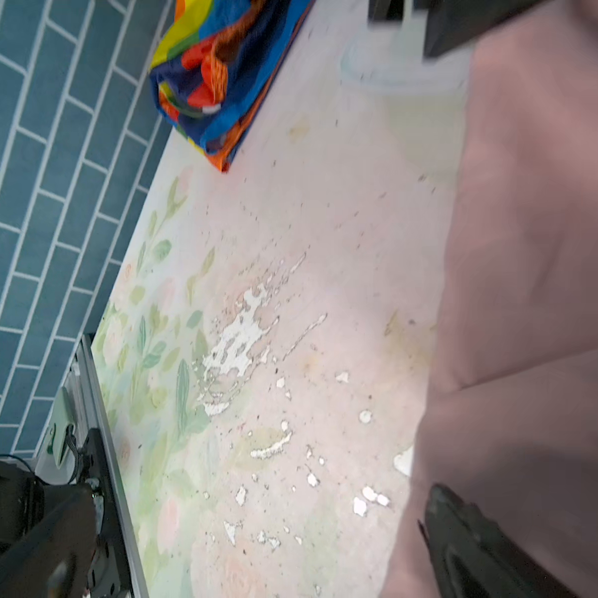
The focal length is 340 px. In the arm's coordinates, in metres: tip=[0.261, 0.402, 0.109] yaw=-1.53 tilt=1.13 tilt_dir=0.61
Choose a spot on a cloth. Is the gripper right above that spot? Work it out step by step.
Cloth: pixel (573, 424)
Where the gripper would land: (407, 486)
Error right in the image ≈ 0.063 m
Error up in the image ≈ 0.020 m
Image right, in the arm's axes = (cos(yaw), sin(yaw)) = (cos(-1.53), sin(-1.53)) = (0.041, -0.999)
Image up, in the arm's axes = (-sin(yaw), cos(yaw)) = (0.999, 0.041)
Move = error right * image right + error up * image up = 0.063 * (0.041, -0.999) + 0.020 * (0.999, 0.041) = (0.023, -0.062) m
Target = tip + move = (0.261, 0.402) + (0.023, -0.062) = (0.284, 0.340) m
Length of the move = sqrt(0.023^2 + (-0.062)^2) = 0.066 m
Lined up (within 0.02 m)? 0.066 >= 0.02, so no
